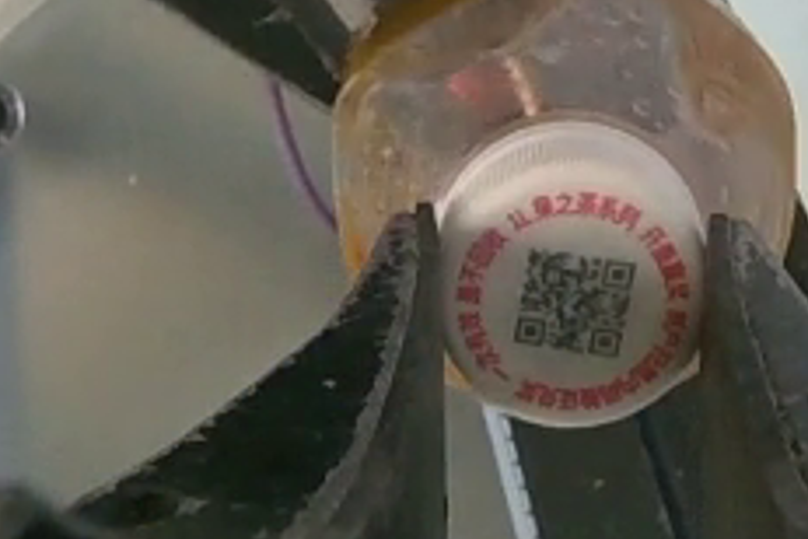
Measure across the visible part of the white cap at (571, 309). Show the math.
Actual span ~ 3.3 cm
Opposite edges: (571, 120), (571, 425)
Apparent span = 425 - 120 = 305 px
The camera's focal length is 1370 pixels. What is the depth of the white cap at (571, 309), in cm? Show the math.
Distance = focal length * actual span / apparent span = 1370 * 3.3 / 305 = 14.8 cm
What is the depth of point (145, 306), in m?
0.75
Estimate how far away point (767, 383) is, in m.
0.10
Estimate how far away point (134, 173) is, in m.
0.80
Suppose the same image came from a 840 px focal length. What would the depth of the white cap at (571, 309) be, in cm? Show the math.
Distance = focal length * actual span / apparent span = 840 * 3.3 / 305 = 9.1 cm
